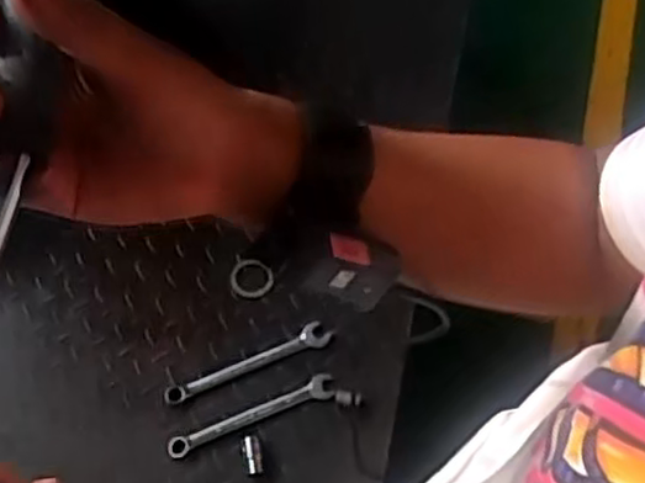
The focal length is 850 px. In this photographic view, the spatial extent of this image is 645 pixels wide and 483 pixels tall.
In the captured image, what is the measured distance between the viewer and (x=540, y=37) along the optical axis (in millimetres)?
1841

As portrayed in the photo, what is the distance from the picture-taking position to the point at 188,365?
3.028ft

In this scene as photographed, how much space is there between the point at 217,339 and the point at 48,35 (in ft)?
2.211

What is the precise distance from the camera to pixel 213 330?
37.44 inches

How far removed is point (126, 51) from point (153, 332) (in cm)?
67.6

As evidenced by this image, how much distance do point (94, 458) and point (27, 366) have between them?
0.124 metres

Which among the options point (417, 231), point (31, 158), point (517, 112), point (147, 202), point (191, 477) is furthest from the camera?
point (517, 112)

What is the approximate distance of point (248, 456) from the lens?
2.872ft

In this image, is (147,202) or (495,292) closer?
(147,202)

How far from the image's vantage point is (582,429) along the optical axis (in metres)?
0.348

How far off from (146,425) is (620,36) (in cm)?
150.7

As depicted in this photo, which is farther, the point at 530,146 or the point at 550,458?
the point at 530,146

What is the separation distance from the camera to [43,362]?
2.992 feet

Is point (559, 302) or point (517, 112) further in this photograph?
point (517, 112)

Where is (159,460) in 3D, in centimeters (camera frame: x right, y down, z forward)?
(-17.1, 22.9, 88.6)

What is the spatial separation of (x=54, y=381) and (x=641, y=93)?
1836 millimetres

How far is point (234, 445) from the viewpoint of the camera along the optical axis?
89.4 centimetres

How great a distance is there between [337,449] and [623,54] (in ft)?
4.652

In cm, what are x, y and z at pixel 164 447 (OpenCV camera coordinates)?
(-16.7, 21.8, 89.3)

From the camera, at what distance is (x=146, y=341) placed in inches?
37.69

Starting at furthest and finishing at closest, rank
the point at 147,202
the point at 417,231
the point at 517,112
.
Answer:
the point at 517,112, the point at 417,231, the point at 147,202

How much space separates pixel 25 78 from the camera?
30.1 centimetres

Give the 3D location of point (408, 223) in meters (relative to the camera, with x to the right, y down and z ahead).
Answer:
(0.043, -0.009, 0.429)
